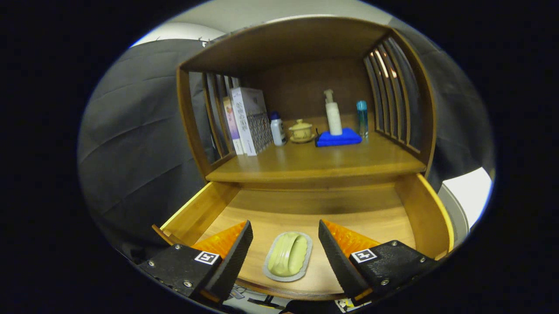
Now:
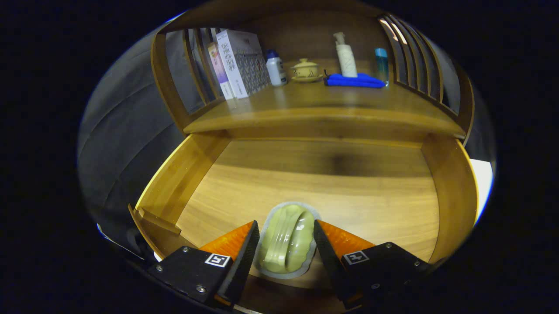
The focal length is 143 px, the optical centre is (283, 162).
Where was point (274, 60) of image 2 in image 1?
[276, 122]
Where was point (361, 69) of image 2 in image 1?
[346, 122]
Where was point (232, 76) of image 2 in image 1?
[244, 136]
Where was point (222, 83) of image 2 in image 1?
[234, 139]
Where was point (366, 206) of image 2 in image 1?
hidden
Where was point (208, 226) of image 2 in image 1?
hidden
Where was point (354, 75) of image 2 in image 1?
[340, 132]
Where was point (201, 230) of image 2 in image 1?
hidden
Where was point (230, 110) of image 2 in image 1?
[241, 166]
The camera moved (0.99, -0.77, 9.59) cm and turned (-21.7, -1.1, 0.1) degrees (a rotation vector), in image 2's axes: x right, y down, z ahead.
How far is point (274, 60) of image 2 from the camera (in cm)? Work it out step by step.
In image 1: (276, 122)
Lens distortion: too large to triangulate
Depth by eye ≈ 27.0 cm
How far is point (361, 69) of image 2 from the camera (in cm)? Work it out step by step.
In image 1: (346, 122)
Lens distortion: too large to triangulate
Depth by eye ≈ 30.5 cm
